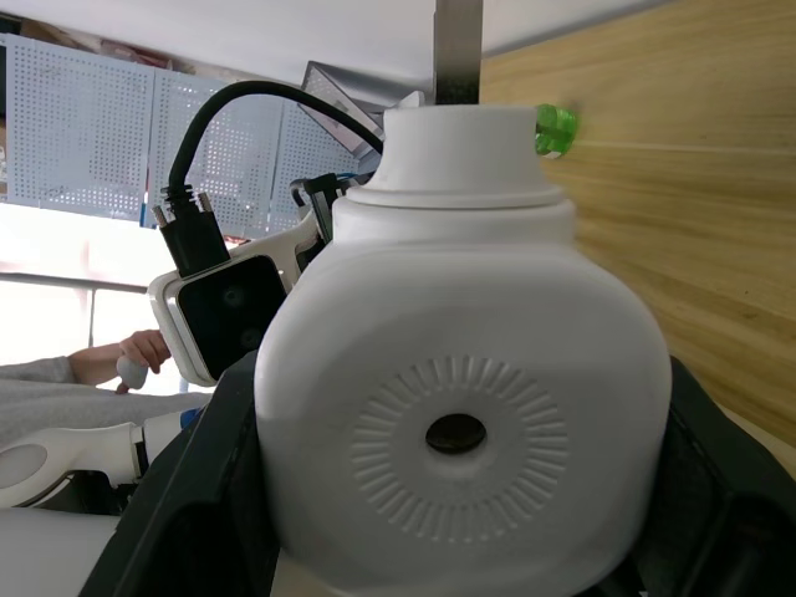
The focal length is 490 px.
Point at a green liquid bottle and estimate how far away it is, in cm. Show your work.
Location: (556, 123)
Edges: (555, 157), (557, 107)
Size in the image = √((557 - 555)² + (157 - 107)²) = 50 px
Actual size ≈ 4.4 cm
Distance = focal length · actual size / size in the image = 490 · 4.4 / 50 = 43.1 cm
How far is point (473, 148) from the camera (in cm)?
6.4
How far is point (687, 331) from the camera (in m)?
0.30
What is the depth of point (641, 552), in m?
0.07
